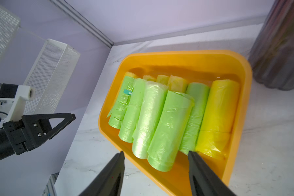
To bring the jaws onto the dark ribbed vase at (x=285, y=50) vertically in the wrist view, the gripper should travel 73 millimetres up.
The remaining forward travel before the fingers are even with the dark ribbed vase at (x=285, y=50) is 88 millimetres.
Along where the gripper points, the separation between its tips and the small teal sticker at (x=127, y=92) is 190 millimetres.
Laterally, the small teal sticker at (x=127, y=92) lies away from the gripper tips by 72 millimetres left.
